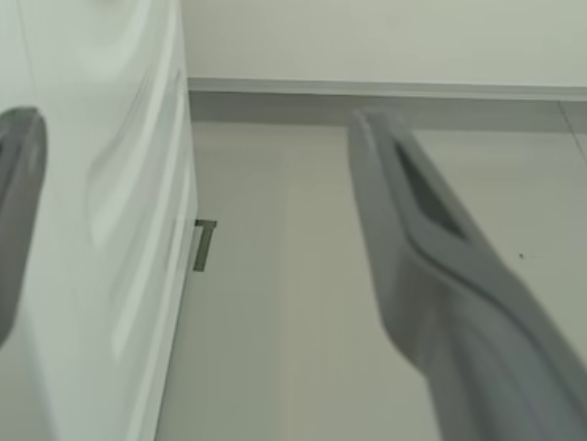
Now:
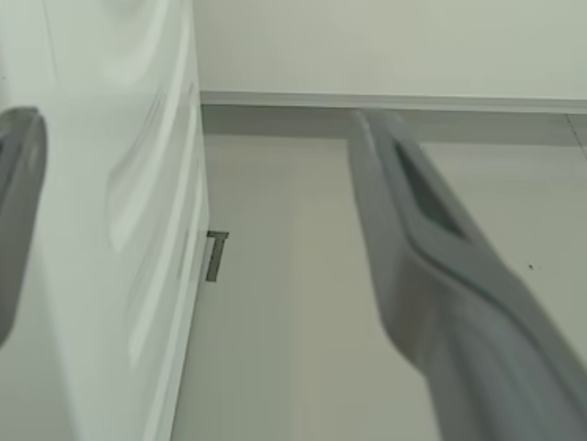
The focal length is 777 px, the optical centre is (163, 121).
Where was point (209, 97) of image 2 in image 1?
[196, 84]
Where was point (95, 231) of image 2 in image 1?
[74, 227]
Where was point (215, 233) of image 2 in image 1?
[203, 221]
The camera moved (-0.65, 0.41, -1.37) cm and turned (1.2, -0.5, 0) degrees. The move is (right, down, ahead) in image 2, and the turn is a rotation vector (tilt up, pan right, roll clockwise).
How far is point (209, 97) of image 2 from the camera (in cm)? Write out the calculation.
In image 1: (196, 84)
Lens distortion: small
Corrected for the turn = (196, 84) rotated by (-1.2, 0.5, 0) degrees = (203, 100)
Disparity in x = 203 - 209 = -6 px, too small to triangulate
Depth ≈ 103.9 cm
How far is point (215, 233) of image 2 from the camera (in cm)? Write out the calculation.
In image 1: (203, 221)
Lens distortion: small
Corrected for the turn = (203, 221) rotated by (-1.2, 0.5, 0) degrees = (210, 238)
Disparity in x = 210 - 215 = -5 px, too small to triangulate
Depth ≈ 91.0 cm
